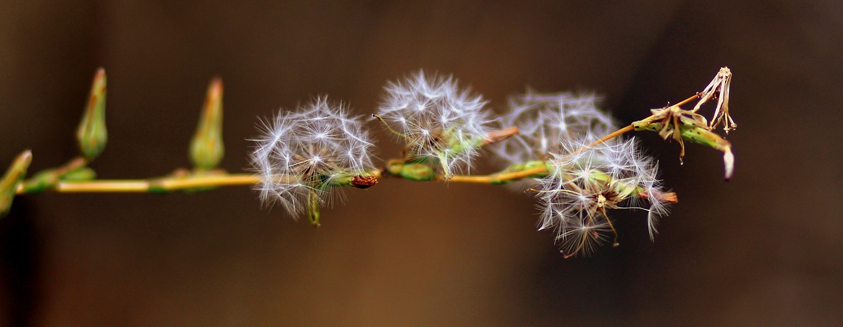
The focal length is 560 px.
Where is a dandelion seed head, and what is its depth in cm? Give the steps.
Location: (309, 153)
Endpoints: (255, 186), (360, 122)
Apparent size = √((360 − 255)² + (186 − 122)²) = 123 px
Real size ≈ 1.8 cm
Distance = focal length × real size / apparent size = 560 × 1.8 / 123 = 8.2 cm
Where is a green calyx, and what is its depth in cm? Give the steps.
Location: (93, 120)
Endpoints: (89, 160), (100, 68)
Apparent size = √((100 − 89)² + (160 − 68)²) = 93 px
Real size ≈ 1.3 cm
Distance = focal length × real size / apparent size = 560 × 1.3 / 93 = 7.8 cm
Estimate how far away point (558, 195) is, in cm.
8.0
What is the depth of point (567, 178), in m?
0.077
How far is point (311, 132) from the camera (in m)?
0.085
